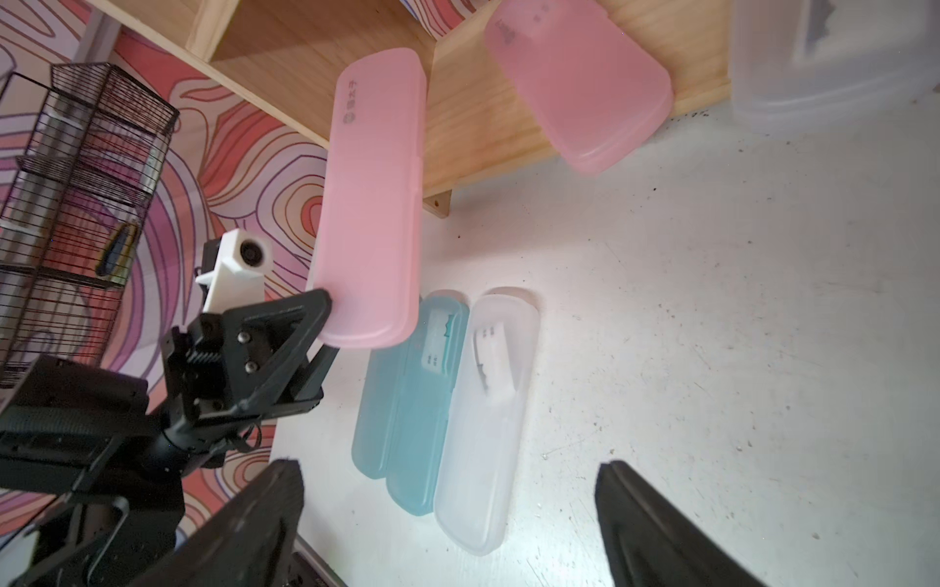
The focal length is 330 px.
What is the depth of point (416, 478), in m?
0.356
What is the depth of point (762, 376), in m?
0.209
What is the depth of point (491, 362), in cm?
33.0
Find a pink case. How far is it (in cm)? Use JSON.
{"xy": [367, 251], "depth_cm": 23.1}
